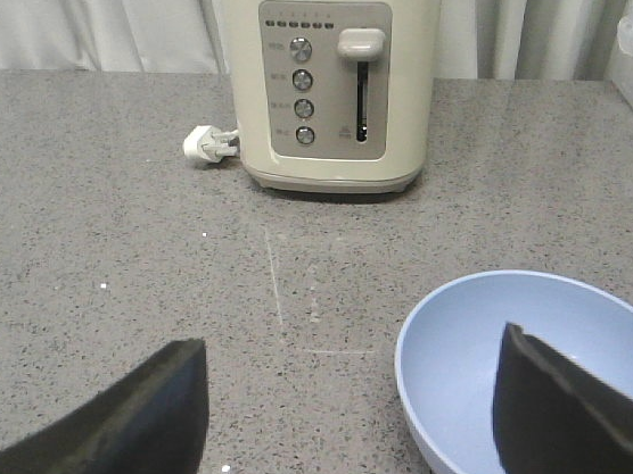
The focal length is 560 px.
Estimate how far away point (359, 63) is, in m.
0.362
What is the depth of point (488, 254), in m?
0.398
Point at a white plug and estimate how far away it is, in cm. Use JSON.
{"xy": [207, 143], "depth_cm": 47.1}
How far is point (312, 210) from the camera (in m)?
0.437
